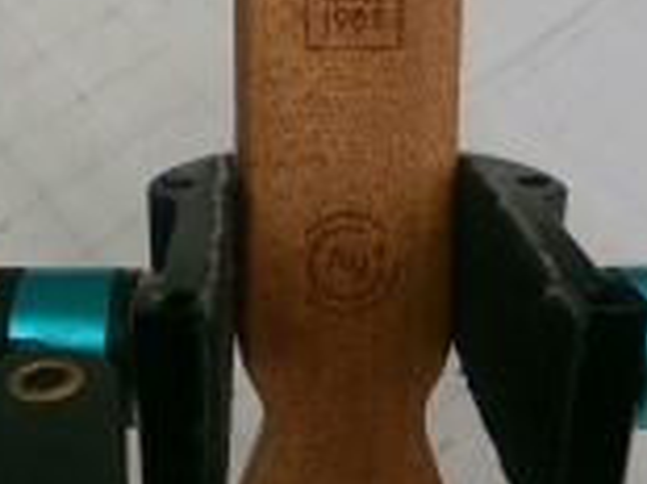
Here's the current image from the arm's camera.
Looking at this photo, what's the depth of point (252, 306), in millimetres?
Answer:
about 95 mm
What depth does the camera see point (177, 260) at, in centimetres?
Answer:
about 7.8 cm
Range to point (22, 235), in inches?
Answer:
about 8.2 in
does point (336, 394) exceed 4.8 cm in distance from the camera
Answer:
yes
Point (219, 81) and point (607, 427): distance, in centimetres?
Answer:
about 17.4 cm
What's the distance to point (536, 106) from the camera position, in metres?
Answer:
about 0.234 m
